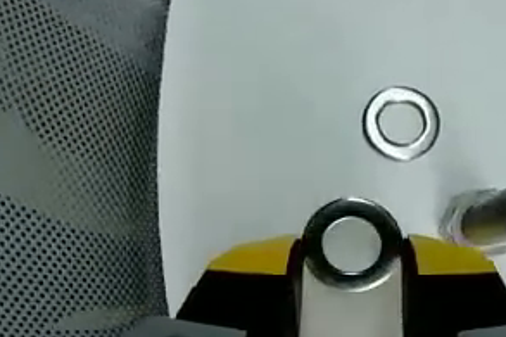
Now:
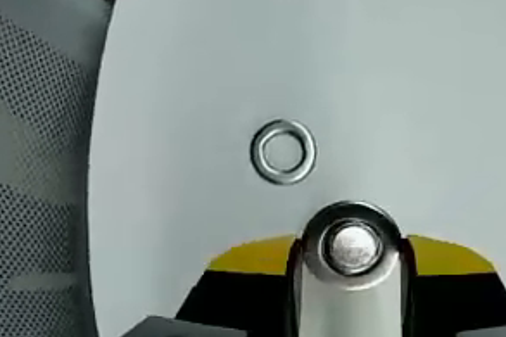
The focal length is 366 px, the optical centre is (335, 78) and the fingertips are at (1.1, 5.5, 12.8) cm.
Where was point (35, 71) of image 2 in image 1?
[83, 69]
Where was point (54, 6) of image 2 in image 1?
out of view
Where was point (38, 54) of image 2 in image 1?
[86, 48]
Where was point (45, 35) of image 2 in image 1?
[94, 26]
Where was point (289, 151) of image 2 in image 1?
[408, 123]
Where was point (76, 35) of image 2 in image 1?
[130, 27]
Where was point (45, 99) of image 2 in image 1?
[96, 102]
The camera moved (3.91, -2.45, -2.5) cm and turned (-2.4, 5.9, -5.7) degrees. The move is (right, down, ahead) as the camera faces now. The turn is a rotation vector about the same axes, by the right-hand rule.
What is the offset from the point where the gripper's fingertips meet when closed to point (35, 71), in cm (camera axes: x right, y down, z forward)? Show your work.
Match in image 1: (83, 69)
Lens distortion: too large to triangulate
Estimated depth ≈ 17.3 cm
Right of the camera ≈ -19.0 cm
Down from the camera ≈ -0.4 cm
Offset = (right, down, depth) - fingertips = (-19.0, -0.4, 17.3) - (1.1, 5.5, 12.8) = (-20.1, -5.9, 4.5) cm
Would closing now pinch that exact spot? no
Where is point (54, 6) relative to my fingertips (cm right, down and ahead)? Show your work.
Match in image 1: out of view, so can't triangulate
Estimated depth ≈ 18.7 cm
Right of the camera ≈ -18.7 cm
Down from the camera ≈ -4.8 cm
Offset = (right, down, depth) - fingertips = (-18.7, -4.8, 18.7) - (1.1, 5.5, 12.8) = (-19.8, -10.3, 5.9) cm
Would closing now pinch that exact spot? no
